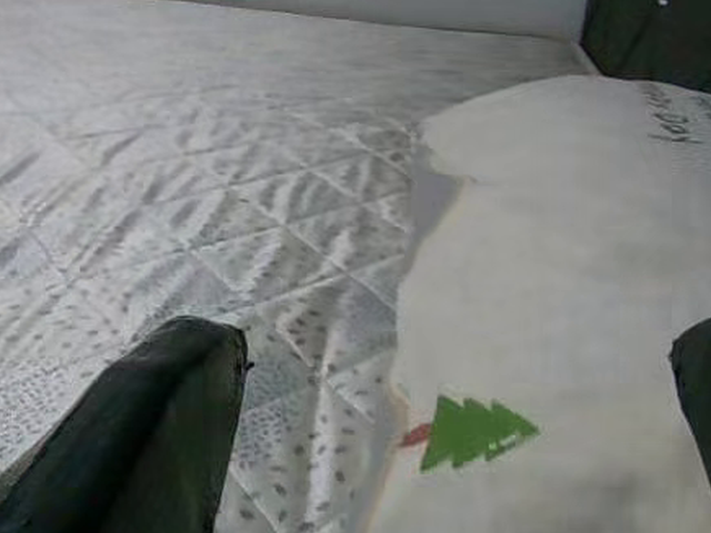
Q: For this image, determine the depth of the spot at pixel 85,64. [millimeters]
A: 978
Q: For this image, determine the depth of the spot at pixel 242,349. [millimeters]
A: 102
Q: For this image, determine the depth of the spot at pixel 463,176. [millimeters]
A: 439
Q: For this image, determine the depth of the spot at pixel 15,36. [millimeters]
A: 1074
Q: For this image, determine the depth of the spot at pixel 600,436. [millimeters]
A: 234
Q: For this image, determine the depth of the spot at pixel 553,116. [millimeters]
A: 459
